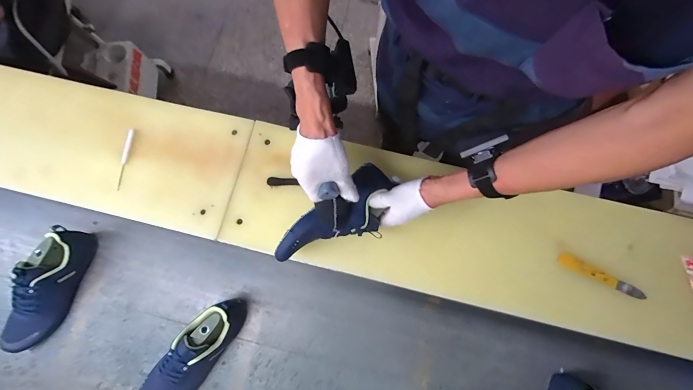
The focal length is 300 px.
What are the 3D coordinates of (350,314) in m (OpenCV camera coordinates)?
(0.008, 0.253, 0.635)

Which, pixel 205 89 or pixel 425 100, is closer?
pixel 425 100

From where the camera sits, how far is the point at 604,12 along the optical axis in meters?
0.190

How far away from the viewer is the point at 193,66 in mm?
1522

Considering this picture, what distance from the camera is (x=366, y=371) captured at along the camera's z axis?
23.96 inches

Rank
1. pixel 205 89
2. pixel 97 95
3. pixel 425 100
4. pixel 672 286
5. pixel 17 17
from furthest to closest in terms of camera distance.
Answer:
pixel 205 89 → pixel 17 17 → pixel 97 95 → pixel 672 286 → pixel 425 100

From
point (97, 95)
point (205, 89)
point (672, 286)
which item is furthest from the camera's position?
point (205, 89)

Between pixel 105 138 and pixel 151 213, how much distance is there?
20.8 centimetres

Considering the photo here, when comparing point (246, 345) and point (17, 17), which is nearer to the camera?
point (246, 345)

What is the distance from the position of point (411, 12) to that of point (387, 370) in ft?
2.037

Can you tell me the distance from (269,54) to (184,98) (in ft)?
1.558

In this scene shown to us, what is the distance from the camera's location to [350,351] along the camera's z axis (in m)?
0.618

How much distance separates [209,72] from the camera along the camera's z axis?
1.509 metres

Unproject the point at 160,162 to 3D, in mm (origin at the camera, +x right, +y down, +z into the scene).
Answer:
(-397, -70, 641)

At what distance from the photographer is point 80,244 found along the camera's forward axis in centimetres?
63.7

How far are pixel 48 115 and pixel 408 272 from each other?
2.820 ft

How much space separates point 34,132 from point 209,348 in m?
0.611

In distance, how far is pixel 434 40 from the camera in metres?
0.326

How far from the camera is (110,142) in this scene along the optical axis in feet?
2.124

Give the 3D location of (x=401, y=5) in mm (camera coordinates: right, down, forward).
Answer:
(63, -215, 341)

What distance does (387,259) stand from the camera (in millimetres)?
650

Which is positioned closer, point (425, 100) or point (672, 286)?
point (425, 100)

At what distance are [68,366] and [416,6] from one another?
0.902 m
